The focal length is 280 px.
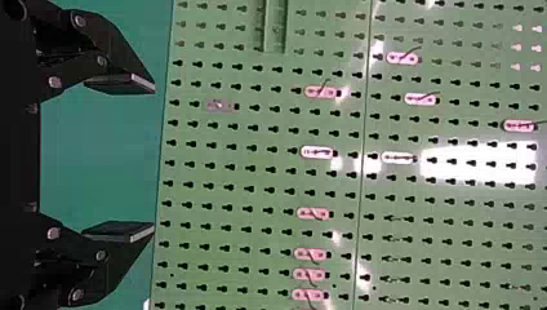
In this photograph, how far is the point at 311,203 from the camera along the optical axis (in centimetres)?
71.1

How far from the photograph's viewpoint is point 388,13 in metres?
0.72

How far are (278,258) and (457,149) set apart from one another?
21.34 inches

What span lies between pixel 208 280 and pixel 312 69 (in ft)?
1.99

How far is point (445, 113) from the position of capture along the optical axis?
0.72 m

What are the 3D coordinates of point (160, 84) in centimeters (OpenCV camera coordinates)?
(-29.0, -18.7, 71.7)

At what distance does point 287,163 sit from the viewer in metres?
0.71

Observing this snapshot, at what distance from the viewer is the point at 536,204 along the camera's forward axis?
2.337 ft

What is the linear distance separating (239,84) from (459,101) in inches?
22.72

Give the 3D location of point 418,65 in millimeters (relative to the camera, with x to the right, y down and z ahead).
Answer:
(379, -238, 718)

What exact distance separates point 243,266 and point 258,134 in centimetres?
33.8

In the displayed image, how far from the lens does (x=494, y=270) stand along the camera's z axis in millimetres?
709

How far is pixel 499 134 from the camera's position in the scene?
716mm

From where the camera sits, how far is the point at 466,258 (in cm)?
71.0

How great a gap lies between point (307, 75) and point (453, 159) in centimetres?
43.7

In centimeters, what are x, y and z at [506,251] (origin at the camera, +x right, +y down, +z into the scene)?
(60.1, 24.3, 71.0)

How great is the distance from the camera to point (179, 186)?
0.71 m

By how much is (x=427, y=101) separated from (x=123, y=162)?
2.629 feet
